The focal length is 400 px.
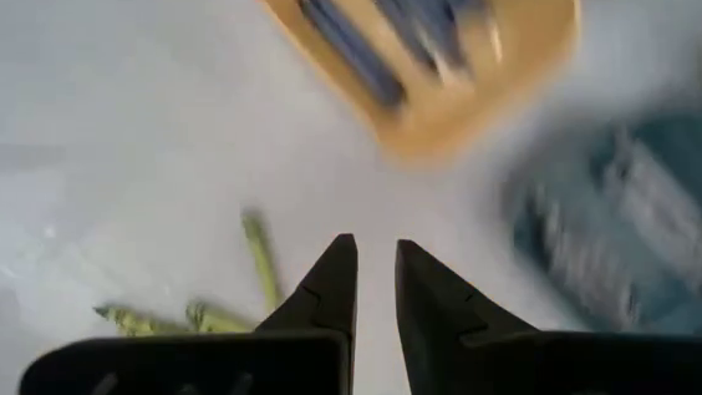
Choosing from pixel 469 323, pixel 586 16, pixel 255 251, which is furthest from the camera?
pixel 255 251

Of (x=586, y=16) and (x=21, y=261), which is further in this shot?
(x=21, y=261)

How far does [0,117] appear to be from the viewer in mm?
272

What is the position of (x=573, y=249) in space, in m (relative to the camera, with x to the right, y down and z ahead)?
(0.127, 0.030, 0.235)

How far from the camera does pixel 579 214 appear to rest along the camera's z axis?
0.759 feet

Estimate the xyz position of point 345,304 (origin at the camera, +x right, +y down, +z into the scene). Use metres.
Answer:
(-0.001, 0.018, 0.069)

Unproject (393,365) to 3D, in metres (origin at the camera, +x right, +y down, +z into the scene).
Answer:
(0.028, 0.112, 0.272)

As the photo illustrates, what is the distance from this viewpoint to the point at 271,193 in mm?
259

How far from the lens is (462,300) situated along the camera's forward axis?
7.1 cm

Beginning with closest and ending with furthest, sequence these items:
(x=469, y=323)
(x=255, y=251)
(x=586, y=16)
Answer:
(x=469, y=323)
(x=586, y=16)
(x=255, y=251)

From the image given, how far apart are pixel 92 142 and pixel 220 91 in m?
0.101

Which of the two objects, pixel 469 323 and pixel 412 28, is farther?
pixel 412 28

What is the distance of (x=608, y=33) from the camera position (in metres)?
0.215

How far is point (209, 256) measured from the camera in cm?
27.4

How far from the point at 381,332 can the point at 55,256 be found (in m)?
0.244

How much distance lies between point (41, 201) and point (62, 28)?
0.123 m

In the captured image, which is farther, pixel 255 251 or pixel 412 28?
pixel 255 251

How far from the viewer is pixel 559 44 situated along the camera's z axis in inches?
7.01

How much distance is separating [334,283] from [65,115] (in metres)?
0.280

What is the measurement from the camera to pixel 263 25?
23.9cm

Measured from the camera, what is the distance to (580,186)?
0.752 feet

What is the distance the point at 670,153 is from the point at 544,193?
0.206 ft

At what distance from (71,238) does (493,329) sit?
1.041 feet
